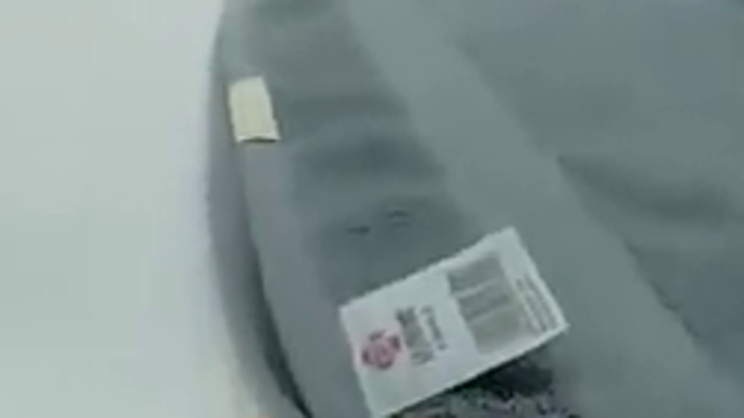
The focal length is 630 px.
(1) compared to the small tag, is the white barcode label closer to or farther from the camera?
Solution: Closer
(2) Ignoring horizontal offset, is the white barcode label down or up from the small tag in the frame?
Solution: Down
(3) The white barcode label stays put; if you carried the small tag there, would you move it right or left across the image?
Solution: Right
